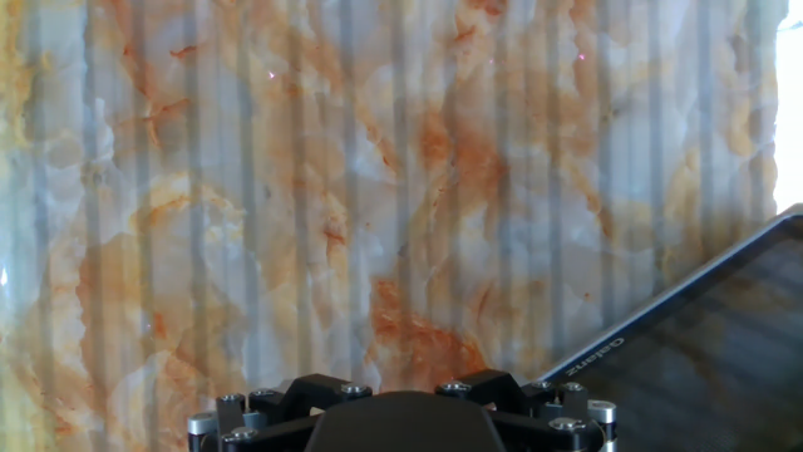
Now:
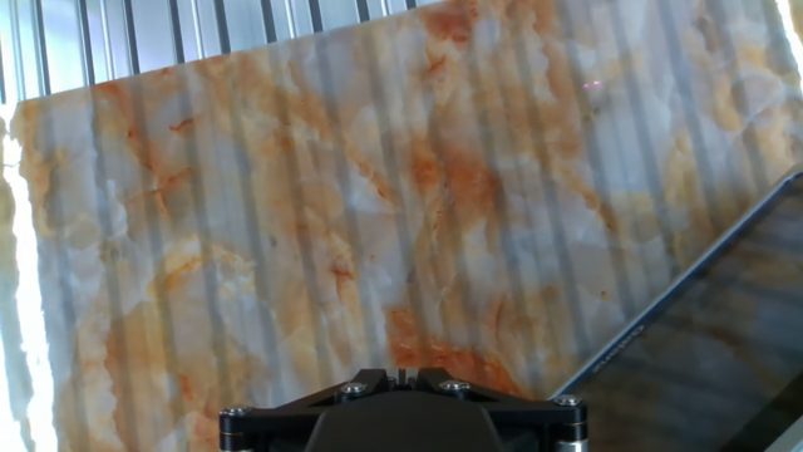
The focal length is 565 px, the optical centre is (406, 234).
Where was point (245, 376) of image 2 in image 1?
[222, 323]
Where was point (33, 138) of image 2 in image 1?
[15, 37]
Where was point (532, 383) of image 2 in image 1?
[504, 370]
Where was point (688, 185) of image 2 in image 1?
[688, 203]
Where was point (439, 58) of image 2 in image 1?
[468, 28]
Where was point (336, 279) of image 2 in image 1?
[328, 241]
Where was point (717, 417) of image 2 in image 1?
[668, 424]
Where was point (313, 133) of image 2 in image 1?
[323, 85]
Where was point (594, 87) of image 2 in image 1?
[617, 87]
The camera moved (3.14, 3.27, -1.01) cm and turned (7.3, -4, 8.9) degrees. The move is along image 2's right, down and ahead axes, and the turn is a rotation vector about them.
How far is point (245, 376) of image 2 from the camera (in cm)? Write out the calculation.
Same point in image 1: (222, 323)
Lens distortion: small
Without the rotation = (222, 323) rotated by (-7.3, 4, -8.9) degrees = (281, 421)
Parallax in y = 421 - 376 = 45 px
Pixels from centre = 421 - 234 = 187 px
Depth = (focal length * move down - pixels from centre * move ahead) / parallax = (565 * 3.27 - 187 * (-1.01)) / 45 = (1847.55 - (-188.87)) / 45 = 2036.42 / 45 = 45.3 cm
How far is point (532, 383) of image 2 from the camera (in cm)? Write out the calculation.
Same point in image 1: (504, 370)
Lens distortion: small
Without the rotation = (504, 370) rotated by (-7.3, 4, -8.9) degrees = (577, 430)
Parallax in y = 430 - 383 = 47 px
Pixels from centre = 430 - 234 = 196 px
Depth = (focal length * move down - pixels from centre * move ahead) / parallax = (565 * 3.27 - 196 * (-1.01)) / 47 = (1847.55 - (-197.96)) / 47 = 2045.51 / 47 = 43.5 cm
